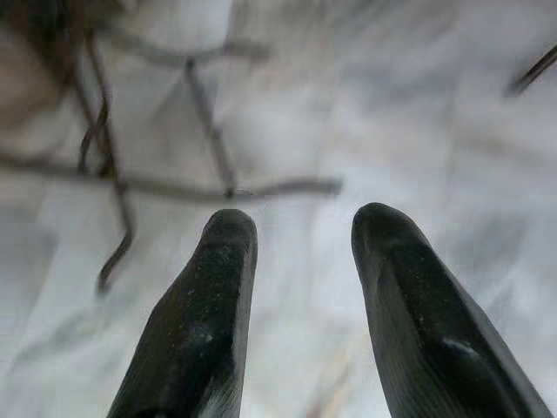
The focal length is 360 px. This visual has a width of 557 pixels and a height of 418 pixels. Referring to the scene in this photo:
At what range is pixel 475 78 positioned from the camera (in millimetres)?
835

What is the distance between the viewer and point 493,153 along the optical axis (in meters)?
0.803

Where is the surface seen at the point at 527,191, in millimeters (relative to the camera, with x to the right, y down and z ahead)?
(546, -39, 778)

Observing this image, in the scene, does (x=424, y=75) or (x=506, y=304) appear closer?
(x=506, y=304)

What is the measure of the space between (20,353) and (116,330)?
0.317 metres

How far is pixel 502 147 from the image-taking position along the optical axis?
2.633 feet

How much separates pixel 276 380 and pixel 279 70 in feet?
2.605

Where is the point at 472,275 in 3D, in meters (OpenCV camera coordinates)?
(0.382, 0.133, 0.704)

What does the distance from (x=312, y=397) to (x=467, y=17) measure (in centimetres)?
95.5

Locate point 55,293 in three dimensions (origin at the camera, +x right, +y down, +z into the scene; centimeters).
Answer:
(-62.4, 23.4, 98.0)

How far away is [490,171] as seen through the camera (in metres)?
0.797

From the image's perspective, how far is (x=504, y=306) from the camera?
642mm

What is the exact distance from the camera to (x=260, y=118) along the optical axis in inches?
37.88

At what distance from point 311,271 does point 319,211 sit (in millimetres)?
141

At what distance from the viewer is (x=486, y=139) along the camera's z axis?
809 mm

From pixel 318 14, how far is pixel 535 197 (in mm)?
756

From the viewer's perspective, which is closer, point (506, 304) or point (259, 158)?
point (506, 304)

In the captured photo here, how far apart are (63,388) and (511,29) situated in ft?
4.530

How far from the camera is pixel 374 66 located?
35.81 inches

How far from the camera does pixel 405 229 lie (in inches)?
3.22

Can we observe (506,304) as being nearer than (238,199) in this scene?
Yes
